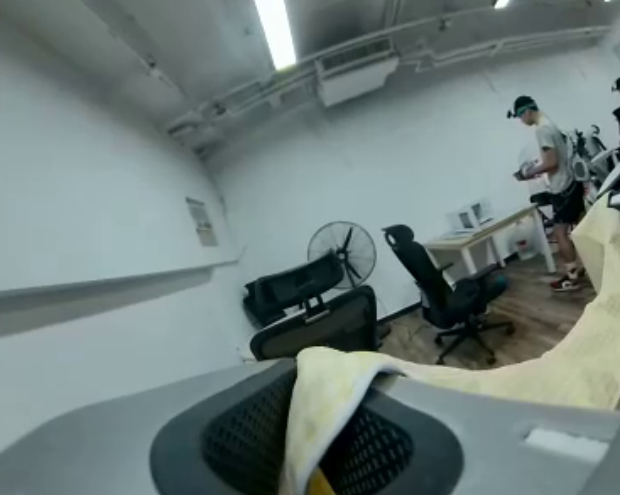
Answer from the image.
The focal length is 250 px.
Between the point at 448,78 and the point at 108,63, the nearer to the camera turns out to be the point at 108,63.
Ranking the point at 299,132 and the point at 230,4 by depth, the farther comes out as the point at 299,132.
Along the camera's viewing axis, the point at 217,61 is 2.07 m out.
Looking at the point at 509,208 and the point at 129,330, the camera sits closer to the point at 129,330.
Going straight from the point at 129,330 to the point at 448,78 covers 4.78 m.
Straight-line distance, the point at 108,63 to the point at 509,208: 4.83 m.
